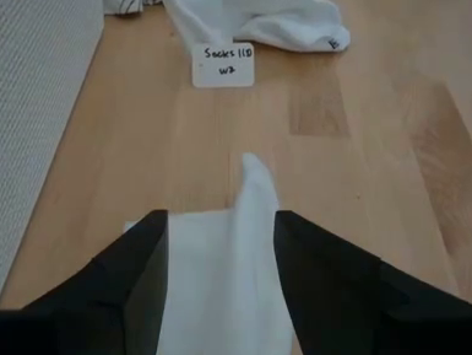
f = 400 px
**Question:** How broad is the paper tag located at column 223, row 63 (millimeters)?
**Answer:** About 49 mm

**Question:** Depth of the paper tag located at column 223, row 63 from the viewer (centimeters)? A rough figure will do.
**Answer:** About 32 cm

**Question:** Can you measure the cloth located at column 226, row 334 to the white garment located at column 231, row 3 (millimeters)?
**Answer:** About 255 mm

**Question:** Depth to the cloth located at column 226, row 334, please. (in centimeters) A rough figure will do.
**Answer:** About 19 cm

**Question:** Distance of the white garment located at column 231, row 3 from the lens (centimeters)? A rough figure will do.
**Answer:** About 33 cm

